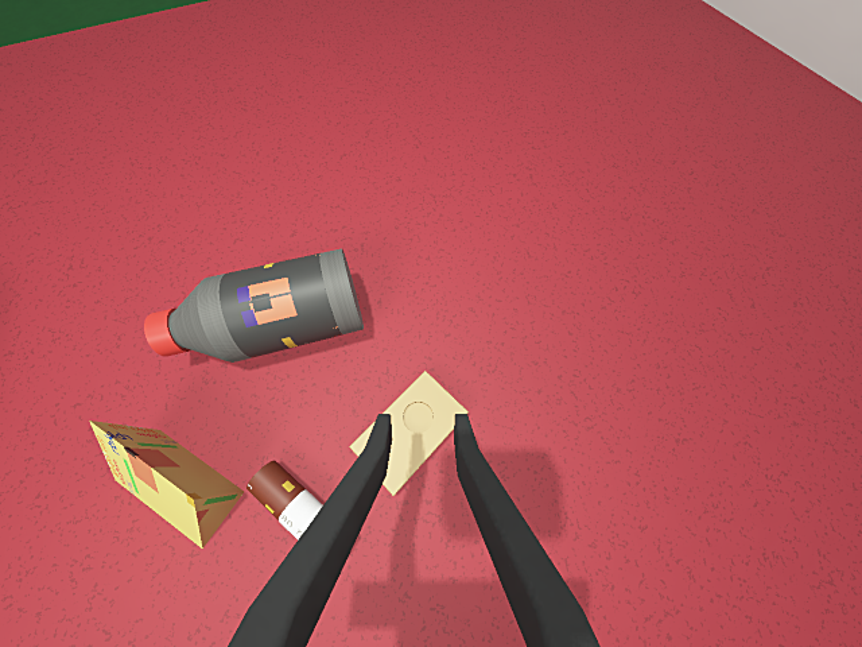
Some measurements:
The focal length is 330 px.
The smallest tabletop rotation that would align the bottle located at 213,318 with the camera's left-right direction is 17 degrees.
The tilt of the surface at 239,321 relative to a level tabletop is 36 degrees.
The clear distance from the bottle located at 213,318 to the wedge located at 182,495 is 4.4 cm.
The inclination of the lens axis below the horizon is 67 degrees.
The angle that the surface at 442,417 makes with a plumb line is 90 degrees.
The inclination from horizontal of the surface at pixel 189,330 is 47 degrees.
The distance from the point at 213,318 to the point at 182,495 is 9.5 cm.
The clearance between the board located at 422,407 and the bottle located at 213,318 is 5.2 cm.
